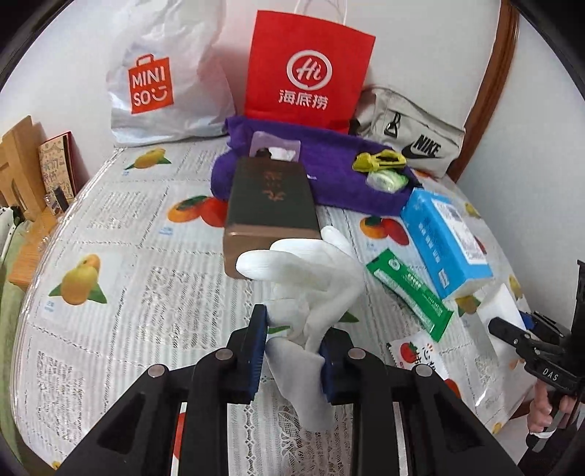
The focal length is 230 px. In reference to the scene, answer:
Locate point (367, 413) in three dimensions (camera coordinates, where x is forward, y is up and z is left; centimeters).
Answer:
(4.8, -4.4, -2.2)

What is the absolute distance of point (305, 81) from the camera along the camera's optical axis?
333 millimetres

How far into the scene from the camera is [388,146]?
0.433m

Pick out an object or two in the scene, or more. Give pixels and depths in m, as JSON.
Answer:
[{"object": "white rubber glove", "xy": [314, 286], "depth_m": 0.122}, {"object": "red paper bag", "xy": [307, 70], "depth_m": 0.314}, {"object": "purple towel", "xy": [329, 168], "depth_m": 0.365}, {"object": "brown tin box", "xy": [269, 205], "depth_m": 0.186}, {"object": "fruit-print tablecloth", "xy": [128, 286], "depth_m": 0.176}, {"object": "white Miniso bag", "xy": [161, 84], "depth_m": 0.233}]

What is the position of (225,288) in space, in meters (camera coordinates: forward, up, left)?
(0.200, -0.031, 0.058)

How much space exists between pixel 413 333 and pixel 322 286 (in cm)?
15.7

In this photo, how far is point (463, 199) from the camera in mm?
480

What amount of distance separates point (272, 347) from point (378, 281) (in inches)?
6.93

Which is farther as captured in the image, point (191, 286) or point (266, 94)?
point (266, 94)

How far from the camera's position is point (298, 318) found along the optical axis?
0.110 m

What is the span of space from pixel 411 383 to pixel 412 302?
0.191m

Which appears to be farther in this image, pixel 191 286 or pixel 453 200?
pixel 453 200

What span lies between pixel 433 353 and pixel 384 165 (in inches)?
11.93

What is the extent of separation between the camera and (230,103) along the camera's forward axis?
1.169 feet

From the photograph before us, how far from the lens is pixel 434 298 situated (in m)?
0.234

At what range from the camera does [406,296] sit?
0.229 m

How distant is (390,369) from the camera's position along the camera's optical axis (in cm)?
7.1

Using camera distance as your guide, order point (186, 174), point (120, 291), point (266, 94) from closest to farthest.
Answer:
point (120, 291)
point (186, 174)
point (266, 94)
